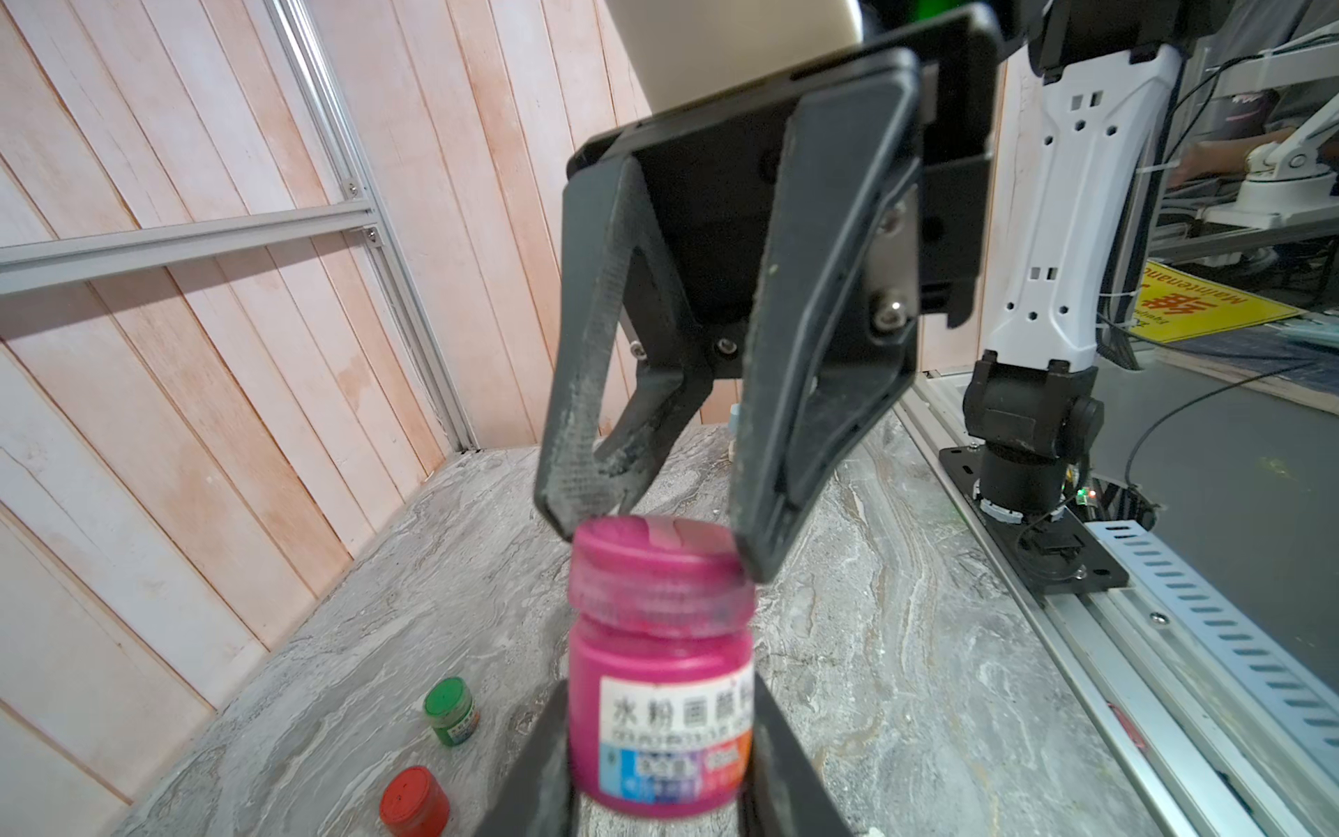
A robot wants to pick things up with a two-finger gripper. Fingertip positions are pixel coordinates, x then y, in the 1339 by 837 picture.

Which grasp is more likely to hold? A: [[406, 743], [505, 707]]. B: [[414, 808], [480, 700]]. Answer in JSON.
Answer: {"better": "A", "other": "blocked"}

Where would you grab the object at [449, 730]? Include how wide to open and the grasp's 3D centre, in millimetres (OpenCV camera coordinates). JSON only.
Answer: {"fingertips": [[425, 748], [487, 693]], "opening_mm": 54, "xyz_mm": [-158, 216, 371]}

